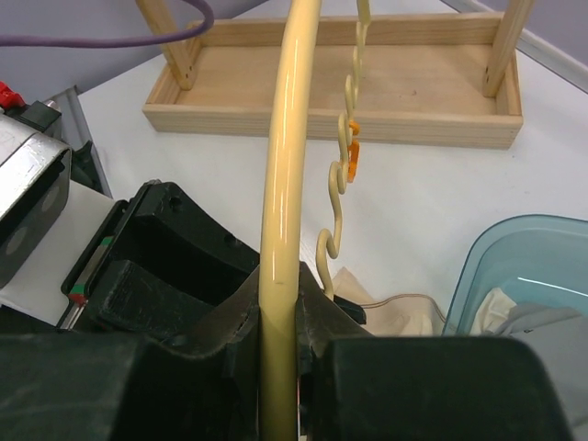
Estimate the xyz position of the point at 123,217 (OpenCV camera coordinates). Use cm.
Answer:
(-7.8, -0.3, 16.3)

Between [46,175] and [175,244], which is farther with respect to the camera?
[175,244]

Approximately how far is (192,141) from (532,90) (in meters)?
0.550

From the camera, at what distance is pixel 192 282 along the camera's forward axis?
184 mm

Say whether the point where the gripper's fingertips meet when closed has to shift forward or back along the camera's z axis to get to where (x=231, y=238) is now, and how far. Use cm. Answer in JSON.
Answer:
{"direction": "forward", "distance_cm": 3.6}

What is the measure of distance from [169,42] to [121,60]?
226 mm

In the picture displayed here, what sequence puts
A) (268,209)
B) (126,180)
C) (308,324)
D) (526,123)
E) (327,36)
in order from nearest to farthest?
(308,324) < (268,209) < (526,123) < (126,180) < (327,36)

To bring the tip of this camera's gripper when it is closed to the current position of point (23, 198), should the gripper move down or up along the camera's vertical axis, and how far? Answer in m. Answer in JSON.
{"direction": "up", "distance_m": 0.027}

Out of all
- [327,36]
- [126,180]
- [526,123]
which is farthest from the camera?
[327,36]

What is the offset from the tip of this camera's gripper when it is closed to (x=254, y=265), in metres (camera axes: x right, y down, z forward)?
(-0.016, 0.002, 0.038)

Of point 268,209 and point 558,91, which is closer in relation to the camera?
point 268,209

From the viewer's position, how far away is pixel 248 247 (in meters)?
0.190

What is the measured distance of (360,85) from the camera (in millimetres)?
610

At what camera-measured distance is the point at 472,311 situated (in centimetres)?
38.6

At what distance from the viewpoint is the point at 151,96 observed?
606mm

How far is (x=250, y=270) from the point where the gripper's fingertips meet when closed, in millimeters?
39

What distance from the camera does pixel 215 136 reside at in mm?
612

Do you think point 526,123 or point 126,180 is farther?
point 126,180

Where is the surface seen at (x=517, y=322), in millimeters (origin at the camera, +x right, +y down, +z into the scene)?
(225, 100, 364)

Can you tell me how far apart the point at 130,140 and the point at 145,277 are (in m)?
0.572

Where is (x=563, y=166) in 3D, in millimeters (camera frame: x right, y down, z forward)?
(365, -77, 489)

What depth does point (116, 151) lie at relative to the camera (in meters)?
0.630

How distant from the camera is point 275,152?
110 millimetres

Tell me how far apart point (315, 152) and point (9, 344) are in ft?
1.789

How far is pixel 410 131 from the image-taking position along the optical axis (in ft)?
1.718

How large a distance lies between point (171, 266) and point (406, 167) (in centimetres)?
42.7

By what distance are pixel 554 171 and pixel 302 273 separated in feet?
1.672
